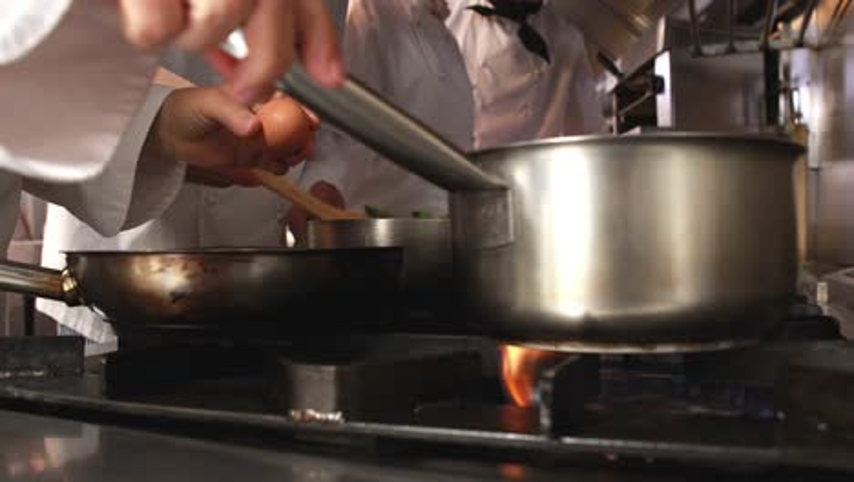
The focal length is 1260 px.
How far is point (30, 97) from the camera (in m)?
0.807
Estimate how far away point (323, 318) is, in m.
0.891
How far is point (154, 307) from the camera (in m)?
0.870
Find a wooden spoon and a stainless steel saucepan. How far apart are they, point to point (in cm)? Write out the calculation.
Wooden spoon: at (303, 198), depth ~ 119.3 cm
Stainless steel saucepan: at (601, 229), depth ~ 74.6 cm
Difference in the image plane ~ 22.3 cm
Depth difference = 119.3 - 74.6 = 44.7 cm
Total distance = sqrt(difference in the image plane**2 + depth difference**2) = sqrt(22.3**2 + 44.7**2) = 50.0 cm
